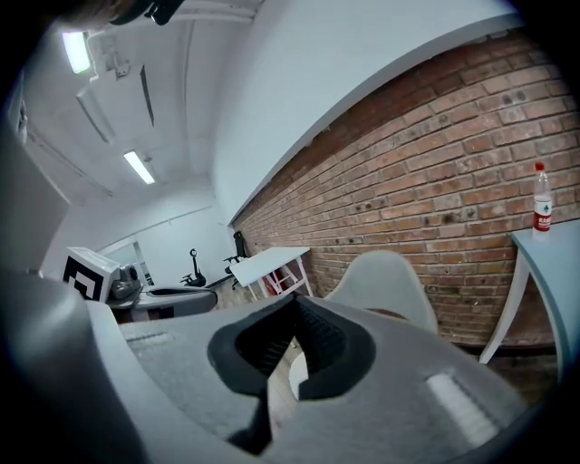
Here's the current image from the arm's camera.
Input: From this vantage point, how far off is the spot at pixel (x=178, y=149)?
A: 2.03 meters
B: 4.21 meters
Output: A
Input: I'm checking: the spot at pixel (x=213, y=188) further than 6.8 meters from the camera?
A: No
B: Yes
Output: A
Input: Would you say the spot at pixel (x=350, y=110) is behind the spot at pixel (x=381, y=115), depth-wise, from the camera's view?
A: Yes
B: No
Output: A
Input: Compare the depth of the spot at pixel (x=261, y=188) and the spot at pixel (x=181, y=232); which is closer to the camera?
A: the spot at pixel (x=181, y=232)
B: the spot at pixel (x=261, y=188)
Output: B
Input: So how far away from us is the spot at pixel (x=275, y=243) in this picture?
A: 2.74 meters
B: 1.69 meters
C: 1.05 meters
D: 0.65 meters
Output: B
